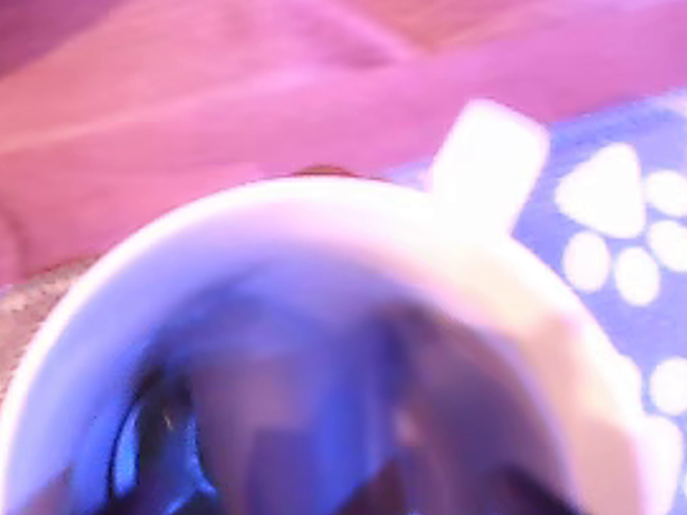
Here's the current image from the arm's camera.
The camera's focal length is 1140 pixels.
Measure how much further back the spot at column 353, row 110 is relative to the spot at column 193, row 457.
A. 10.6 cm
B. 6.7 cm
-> B.
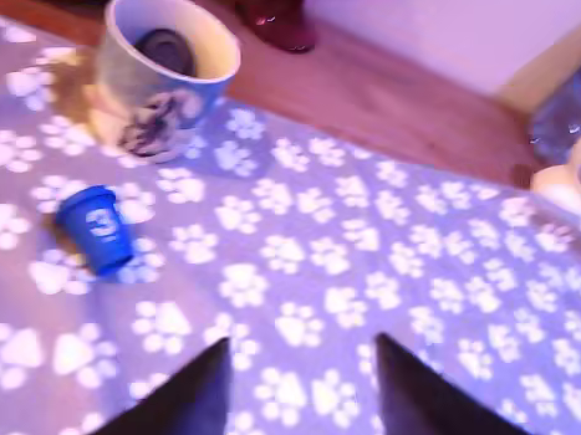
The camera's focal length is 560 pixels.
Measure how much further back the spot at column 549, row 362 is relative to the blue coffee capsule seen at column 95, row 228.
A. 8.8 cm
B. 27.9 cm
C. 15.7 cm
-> C.
